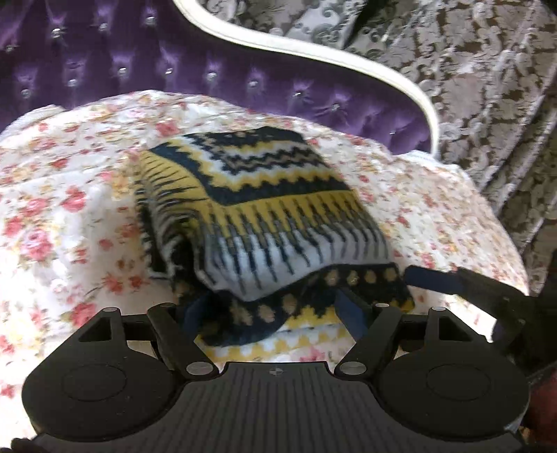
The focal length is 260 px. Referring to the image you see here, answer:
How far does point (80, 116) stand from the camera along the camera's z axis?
278 mm

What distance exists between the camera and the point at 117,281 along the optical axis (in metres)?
0.157

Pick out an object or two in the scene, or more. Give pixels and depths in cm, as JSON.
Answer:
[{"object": "folded knit garment", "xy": [265, 209], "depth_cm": 19.0}, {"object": "floral bedspread", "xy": [63, 216], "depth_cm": 15.4}]

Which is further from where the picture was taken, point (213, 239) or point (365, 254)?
point (365, 254)

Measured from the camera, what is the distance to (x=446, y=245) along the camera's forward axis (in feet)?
1.154

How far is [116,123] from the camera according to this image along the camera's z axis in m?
0.291

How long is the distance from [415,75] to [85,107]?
2.412 feet

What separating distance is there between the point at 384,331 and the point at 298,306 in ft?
0.259

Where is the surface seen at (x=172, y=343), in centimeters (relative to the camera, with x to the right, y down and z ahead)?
(-3.0, 3.3, 6.8)

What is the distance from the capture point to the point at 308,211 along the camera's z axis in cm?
20.0

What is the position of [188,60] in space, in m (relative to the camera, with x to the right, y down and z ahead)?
(-0.168, -0.334, 0.404)

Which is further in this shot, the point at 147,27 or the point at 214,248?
the point at 147,27

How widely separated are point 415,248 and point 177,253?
0.970ft

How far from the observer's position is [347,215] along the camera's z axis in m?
0.208

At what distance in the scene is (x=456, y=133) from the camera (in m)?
0.614

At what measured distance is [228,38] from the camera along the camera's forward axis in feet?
1.336

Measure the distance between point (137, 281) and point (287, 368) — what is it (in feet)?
0.478

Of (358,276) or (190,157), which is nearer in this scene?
(358,276)
